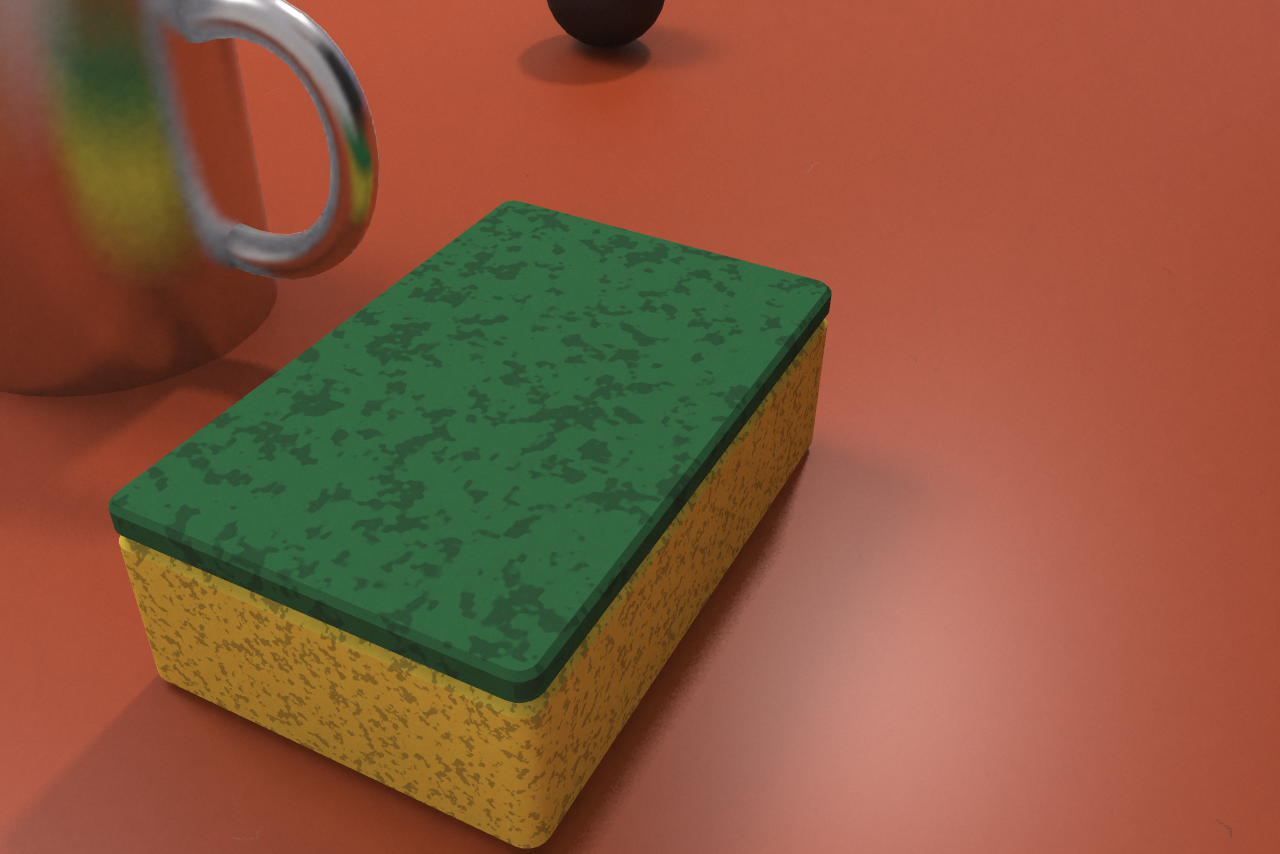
<question>I want to know how far pixel <980, 185> is from the camera.</question>
<answer>Looks like 364 mm.</answer>
<question>Which has more distance from the camera: the sponge near <481, 508> or the mug near <154, 186>?</question>
<answer>The farther one is the mug.</answer>
<question>Determine whether pixel <624, 727> or pixel <616, 277> is closer to the camera.</question>
<answer>Pixel <624, 727> is closer.</answer>
<question>What distance separates pixel <638, 263> from the camera?</question>
<answer>About 246 mm.</answer>
<question>Say the depth of pixel <495, 344>.</question>
<answer>221 mm or so.</answer>
<question>Pick the nearer of pixel <841, 319> and pixel <462, 806>.</question>
<answer>Pixel <462, 806> is closest.</answer>
